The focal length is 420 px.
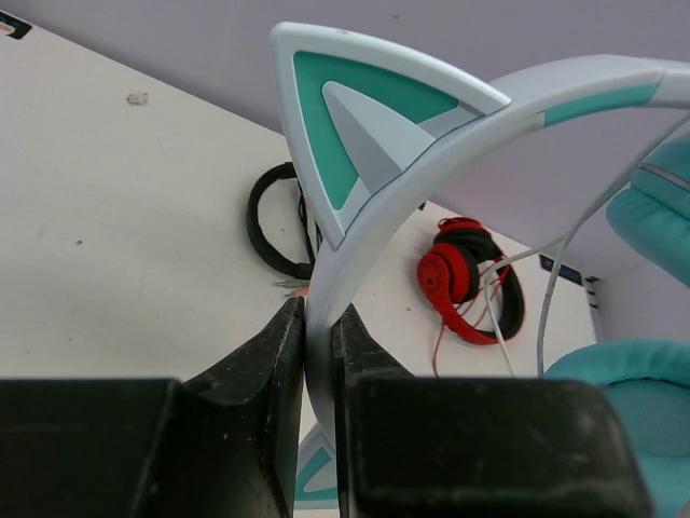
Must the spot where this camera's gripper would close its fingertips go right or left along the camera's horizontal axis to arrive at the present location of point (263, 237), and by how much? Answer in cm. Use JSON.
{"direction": "left", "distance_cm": 8.5}

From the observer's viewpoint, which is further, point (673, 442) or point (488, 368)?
point (488, 368)

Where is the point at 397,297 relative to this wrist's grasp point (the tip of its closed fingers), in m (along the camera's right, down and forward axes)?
(0.091, 0.032, 0.452)

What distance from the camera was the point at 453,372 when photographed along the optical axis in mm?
582

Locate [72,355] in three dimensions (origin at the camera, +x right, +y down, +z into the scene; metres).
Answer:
(-0.255, 0.089, 0.404)

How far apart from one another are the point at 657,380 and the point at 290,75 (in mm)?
181

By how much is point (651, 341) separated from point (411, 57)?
166 mm

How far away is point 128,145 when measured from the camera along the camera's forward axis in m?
0.533

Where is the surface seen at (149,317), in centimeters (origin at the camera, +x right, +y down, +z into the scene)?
(-20.0, 5.8, 45.0)

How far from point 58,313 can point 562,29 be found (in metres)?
0.616

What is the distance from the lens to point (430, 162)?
9.8cm

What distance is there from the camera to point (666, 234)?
0.377 ft

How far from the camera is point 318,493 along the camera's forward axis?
0.538ft

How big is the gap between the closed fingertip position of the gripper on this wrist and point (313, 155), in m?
0.064

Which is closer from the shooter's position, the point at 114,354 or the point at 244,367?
the point at 244,367

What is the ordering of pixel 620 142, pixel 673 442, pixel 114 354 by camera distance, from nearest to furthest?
pixel 673 442
pixel 114 354
pixel 620 142

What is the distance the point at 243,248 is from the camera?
1.754ft

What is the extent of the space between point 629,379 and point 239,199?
0.485m

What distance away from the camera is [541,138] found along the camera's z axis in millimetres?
592

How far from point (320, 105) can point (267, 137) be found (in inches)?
22.38

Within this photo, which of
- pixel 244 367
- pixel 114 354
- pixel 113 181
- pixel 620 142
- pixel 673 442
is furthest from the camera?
pixel 620 142

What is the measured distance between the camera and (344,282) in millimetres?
114

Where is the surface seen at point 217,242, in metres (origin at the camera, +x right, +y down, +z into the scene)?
(-0.148, -0.026, 0.524)

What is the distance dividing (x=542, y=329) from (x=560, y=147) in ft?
0.915

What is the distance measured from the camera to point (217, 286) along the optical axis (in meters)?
0.498

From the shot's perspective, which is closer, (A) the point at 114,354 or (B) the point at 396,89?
(B) the point at 396,89

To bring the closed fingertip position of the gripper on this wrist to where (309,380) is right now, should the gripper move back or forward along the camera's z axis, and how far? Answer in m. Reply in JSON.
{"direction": "back", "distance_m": 0.018}
